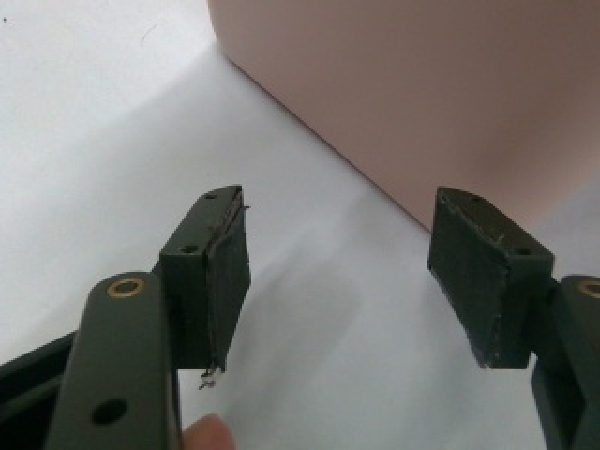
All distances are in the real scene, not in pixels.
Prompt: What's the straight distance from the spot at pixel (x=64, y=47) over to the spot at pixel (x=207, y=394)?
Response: 6.2 inches

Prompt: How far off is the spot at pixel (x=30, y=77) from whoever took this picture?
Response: 6.7 inches

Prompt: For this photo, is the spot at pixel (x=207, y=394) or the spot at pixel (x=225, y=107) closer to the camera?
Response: The spot at pixel (x=207, y=394)

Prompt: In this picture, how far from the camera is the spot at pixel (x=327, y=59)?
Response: 4.9 inches

